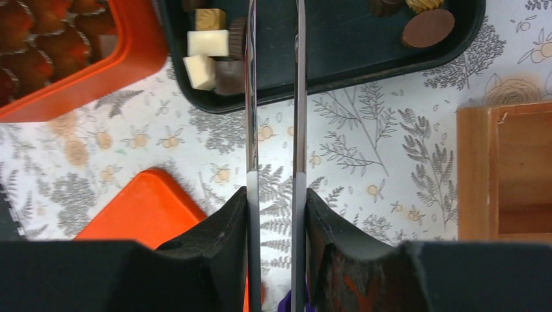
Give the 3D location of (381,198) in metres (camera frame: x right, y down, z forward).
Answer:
(0.091, 0.035, 0.249)

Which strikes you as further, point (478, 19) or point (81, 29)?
point (81, 29)

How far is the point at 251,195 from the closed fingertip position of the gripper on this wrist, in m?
0.03

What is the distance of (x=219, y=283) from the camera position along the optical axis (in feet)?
0.26

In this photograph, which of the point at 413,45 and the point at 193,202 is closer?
the point at 413,45

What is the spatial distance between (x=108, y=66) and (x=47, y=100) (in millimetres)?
78

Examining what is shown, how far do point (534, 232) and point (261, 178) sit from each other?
0.21 metres

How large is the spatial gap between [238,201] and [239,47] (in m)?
0.15

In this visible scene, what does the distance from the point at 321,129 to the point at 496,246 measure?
0.719 ft

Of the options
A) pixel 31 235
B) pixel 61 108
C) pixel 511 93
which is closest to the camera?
pixel 511 93

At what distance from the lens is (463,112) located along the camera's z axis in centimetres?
21.4

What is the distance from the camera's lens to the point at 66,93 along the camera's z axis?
0.25 meters

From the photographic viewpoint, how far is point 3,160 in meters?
0.32

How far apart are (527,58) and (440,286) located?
0.27m

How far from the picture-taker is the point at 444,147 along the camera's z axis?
233 millimetres

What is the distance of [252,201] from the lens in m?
0.12

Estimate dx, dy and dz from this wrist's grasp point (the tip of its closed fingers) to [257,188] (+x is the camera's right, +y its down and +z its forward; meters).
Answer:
(-0.008, -0.006, -0.029)

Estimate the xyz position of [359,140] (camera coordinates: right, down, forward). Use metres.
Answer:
(0.070, -0.017, 0.245)

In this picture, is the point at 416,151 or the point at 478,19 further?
the point at 416,151

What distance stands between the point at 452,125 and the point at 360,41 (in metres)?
0.10

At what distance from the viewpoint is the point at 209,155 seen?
274mm

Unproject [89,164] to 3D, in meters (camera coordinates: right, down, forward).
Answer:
(-0.205, 0.006, 0.302)

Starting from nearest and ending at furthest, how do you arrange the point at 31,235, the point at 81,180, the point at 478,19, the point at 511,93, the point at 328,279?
the point at 328,279 → the point at 478,19 → the point at 511,93 → the point at 81,180 → the point at 31,235

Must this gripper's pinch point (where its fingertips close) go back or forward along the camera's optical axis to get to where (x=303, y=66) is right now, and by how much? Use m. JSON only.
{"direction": "back", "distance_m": 0.023}

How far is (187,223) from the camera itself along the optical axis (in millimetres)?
280

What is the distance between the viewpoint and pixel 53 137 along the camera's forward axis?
306 mm

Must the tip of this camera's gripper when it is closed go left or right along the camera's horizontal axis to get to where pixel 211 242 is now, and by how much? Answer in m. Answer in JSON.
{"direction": "left", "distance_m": 0.018}
